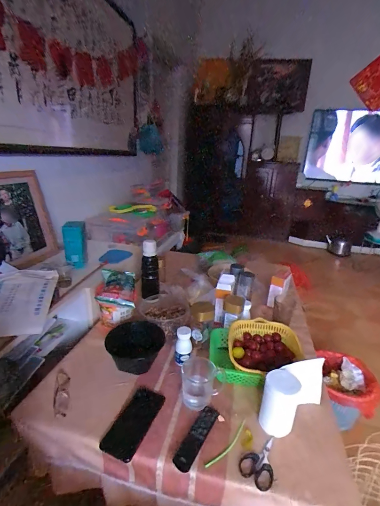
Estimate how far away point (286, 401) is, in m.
0.60
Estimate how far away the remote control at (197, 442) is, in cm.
57.3
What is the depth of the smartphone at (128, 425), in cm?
61.1
